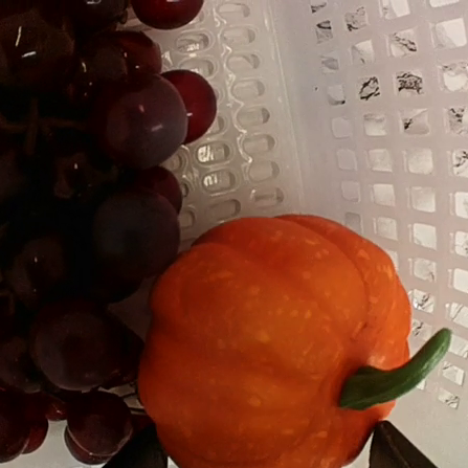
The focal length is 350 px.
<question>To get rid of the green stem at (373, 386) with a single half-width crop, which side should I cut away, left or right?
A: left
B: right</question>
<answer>B</answer>
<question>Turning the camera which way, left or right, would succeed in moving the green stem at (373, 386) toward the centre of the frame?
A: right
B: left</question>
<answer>A</answer>
